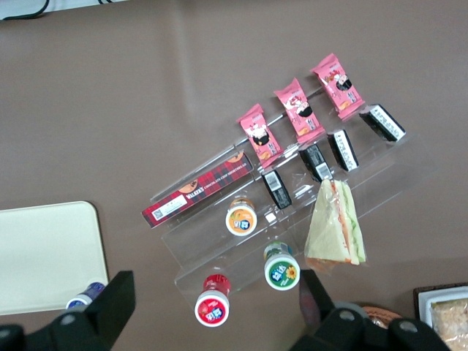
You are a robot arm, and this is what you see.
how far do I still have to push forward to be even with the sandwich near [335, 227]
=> Approximately 27.0 cm.
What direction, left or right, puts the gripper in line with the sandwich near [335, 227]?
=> Right, as far as I can tell.
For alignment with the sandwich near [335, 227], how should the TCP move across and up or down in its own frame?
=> Shift 15.8 cm to the right and 6.1 cm down.
